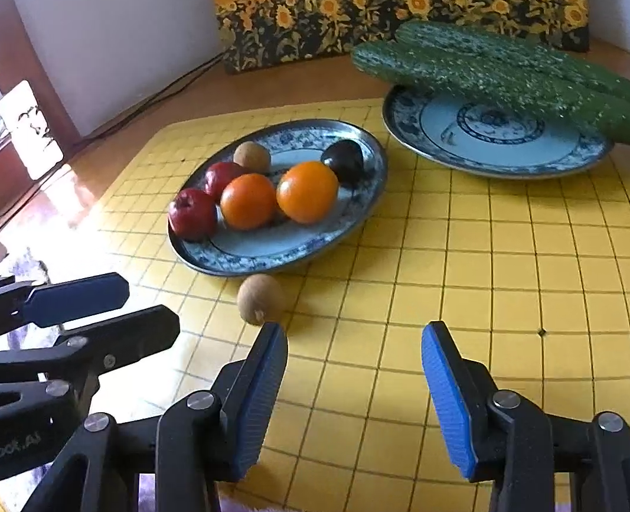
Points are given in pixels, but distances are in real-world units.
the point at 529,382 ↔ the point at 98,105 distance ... 67.1 centimetres
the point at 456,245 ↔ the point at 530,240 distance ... 4.1 centimetres
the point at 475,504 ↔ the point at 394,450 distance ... 3.9 centimetres
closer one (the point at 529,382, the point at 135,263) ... the point at 529,382
